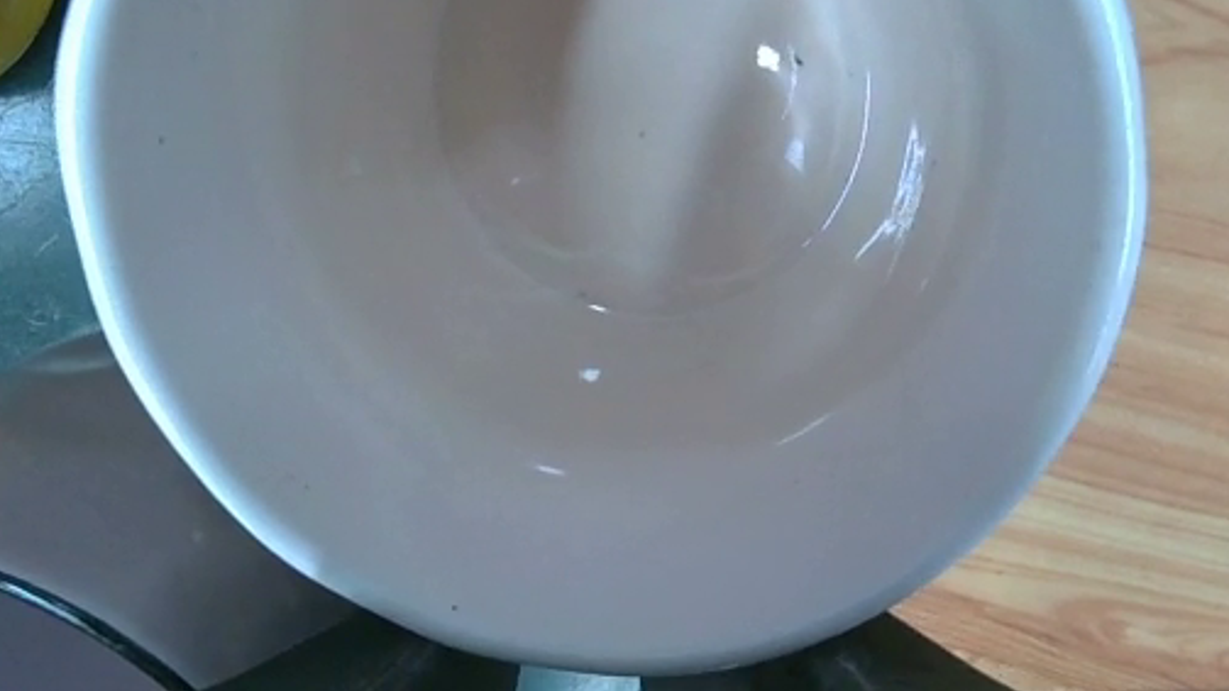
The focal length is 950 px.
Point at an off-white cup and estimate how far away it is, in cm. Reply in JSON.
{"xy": [614, 233], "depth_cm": 15.7}
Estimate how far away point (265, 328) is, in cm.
10.1
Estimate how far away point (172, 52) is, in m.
0.086
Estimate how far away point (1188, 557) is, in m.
0.194
